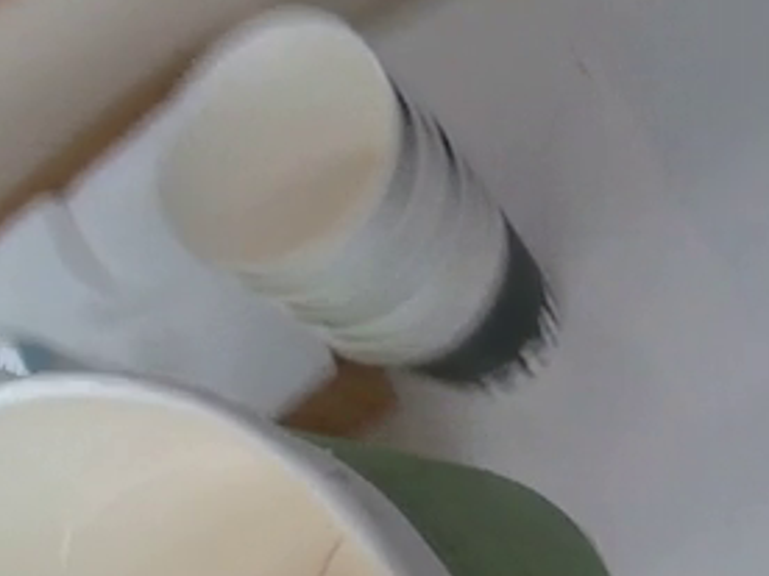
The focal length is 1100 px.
- estimated width of the cup at pixel 307,179: 3.1 inches
